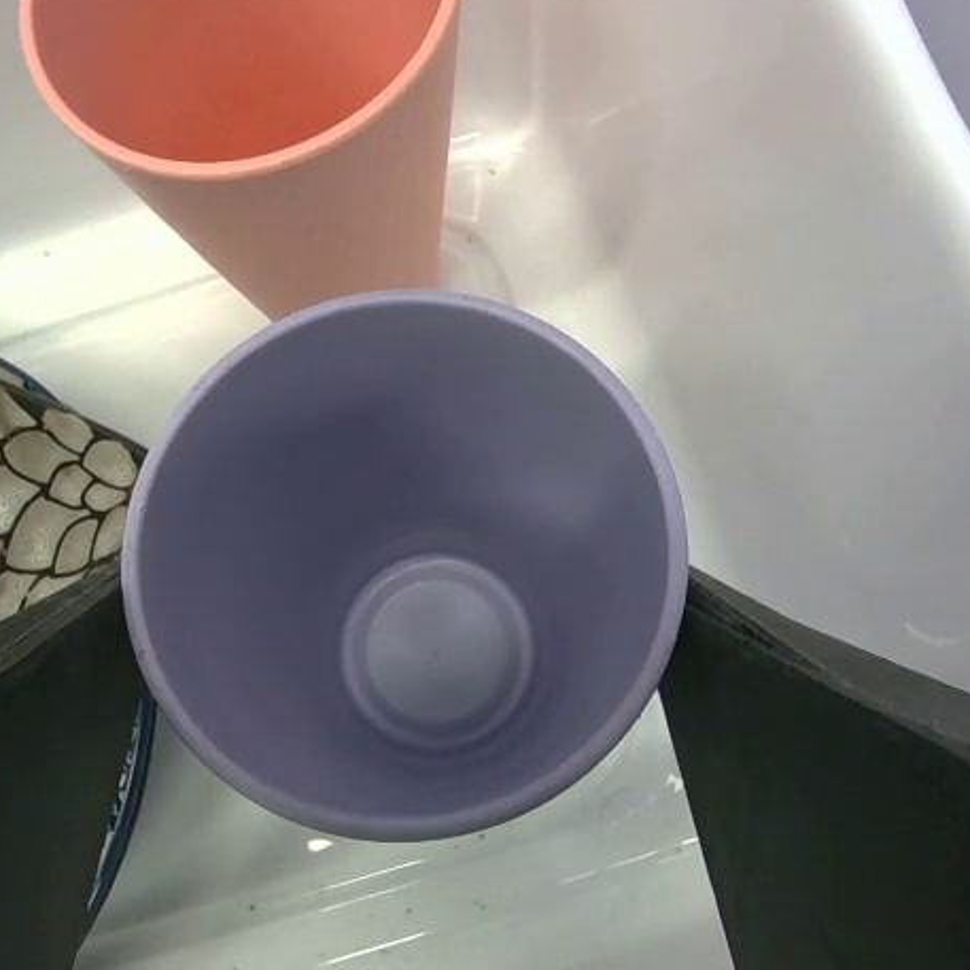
The breadth of the purple cup at (408, 544) is about 0.08m.
The orange cup at (262, 90) has a depth from the camera of 0.22m.
